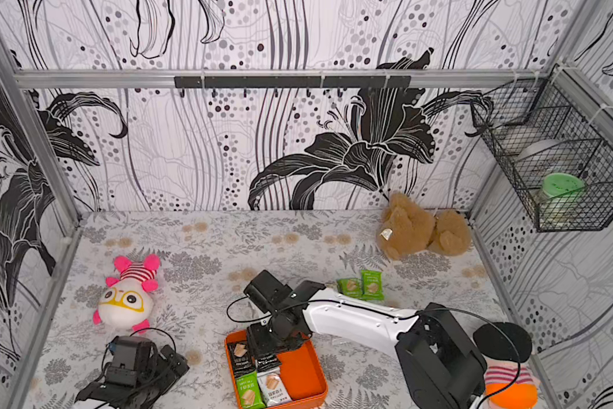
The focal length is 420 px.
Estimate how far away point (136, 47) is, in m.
0.900
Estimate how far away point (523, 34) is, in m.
0.887
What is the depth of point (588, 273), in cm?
86.4
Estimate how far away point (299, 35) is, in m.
0.887
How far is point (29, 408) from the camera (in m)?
0.885
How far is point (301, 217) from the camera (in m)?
1.235
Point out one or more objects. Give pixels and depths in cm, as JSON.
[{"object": "white cookie packet", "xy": [275, 392], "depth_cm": 87.1}, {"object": "black wire basket", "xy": [571, 171], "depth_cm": 83.1}, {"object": "brown teddy bear", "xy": [408, 230], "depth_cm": 106.9}, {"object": "green lid cup", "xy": [559, 195], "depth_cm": 73.0}, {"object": "pink white plush toy", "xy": [126, 300], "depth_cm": 96.0}, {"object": "green cookie packet", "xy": [250, 392], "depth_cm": 87.0}]
